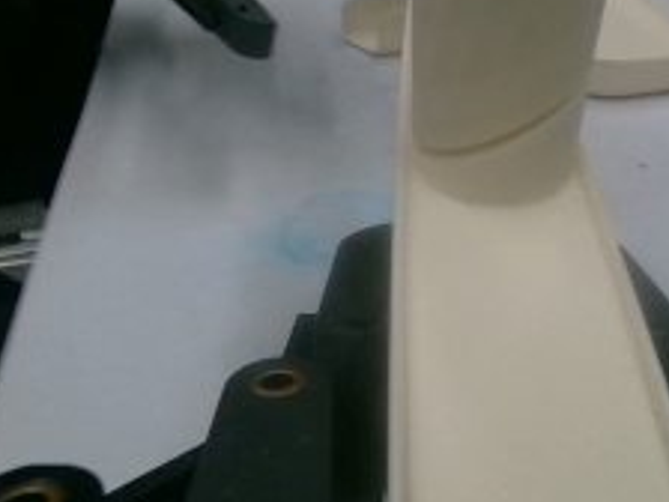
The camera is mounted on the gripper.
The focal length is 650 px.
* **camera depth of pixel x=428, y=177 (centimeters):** 10.5
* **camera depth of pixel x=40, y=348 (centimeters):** 19.8
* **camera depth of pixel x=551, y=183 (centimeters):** 9.9
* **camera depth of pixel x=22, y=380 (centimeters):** 18.9
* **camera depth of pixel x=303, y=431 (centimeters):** 6.6
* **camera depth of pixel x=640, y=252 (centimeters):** 20.0
